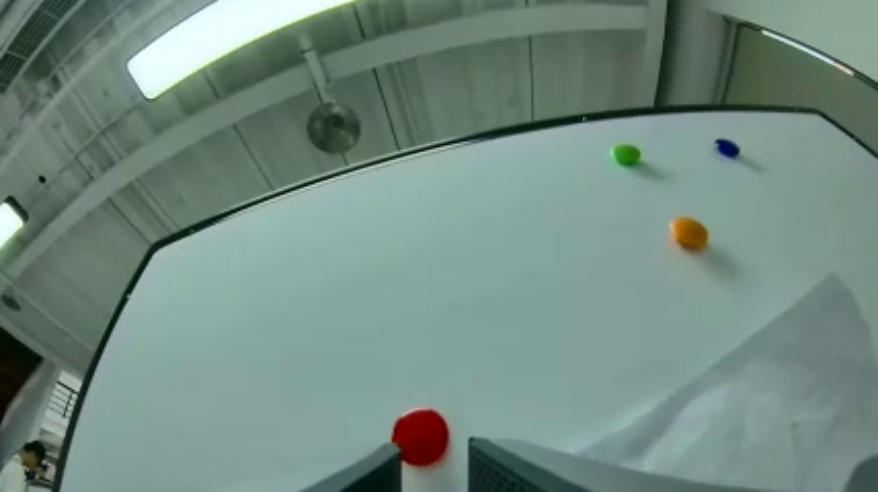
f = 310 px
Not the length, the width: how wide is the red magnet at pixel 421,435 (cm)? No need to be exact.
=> Around 3 centimeters.
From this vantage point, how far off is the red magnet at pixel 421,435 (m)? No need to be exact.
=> Around 0.15 meters.
